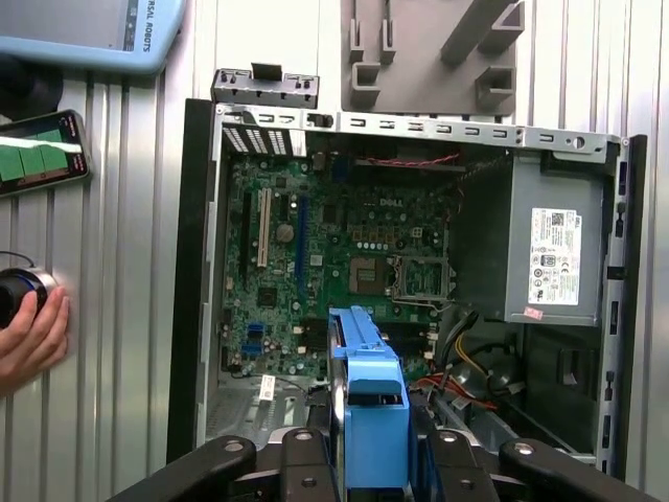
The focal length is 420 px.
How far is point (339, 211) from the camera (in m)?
0.463
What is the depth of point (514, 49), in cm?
48.9
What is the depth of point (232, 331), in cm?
45.6
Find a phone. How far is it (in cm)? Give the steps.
Location: (33, 164)
Edge pixels: (32, 119), (47, 185)
Size in pixels = sqrt((47 - 32)**2 + (185 - 119)**2) = 68 px
Actual size ~ 7.5 cm
Distance = focal length * actual size / size in pixels = 420 * 7.5 / 68 = 46.3 cm
